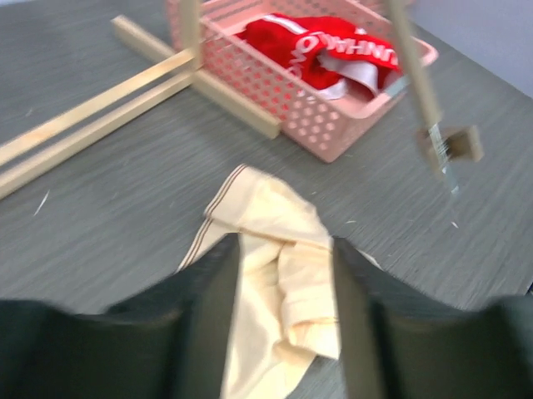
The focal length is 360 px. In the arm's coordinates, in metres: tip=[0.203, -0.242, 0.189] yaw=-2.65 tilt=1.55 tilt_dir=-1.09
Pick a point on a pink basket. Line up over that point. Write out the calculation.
Pink basket: pixel (325, 124)
Going straight down, the gripper lands at: (246, 353)
Gap right in the picture ≈ 0.063 m
Gap up in the picture ≈ 0.224 m
Picture right, in the arm's axes = (cos(yaw), sin(yaw)) = (cos(-2.65), sin(-2.65)) = (-0.882, -0.472)
Picture up, in the arm's axes = (-sin(yaw), cos(yaw)) = (0.472, -0.882)
Move = gap right * picture right + gap up * picture up = 0.063 * (-0.882, -0.472) + 0.224 * (0.472, -0.882) = (0.050, -0.227) m
Goal = tip + move = (0.203, -0.242) + (0.050, -0.227) = (0.253, -0.469) m
Distance to move = sqrt(0.050^2 + (-0.227)^2) = 0.232 m
Already lined up (within 0.02 m)? 0.232 >= 0.02, so no
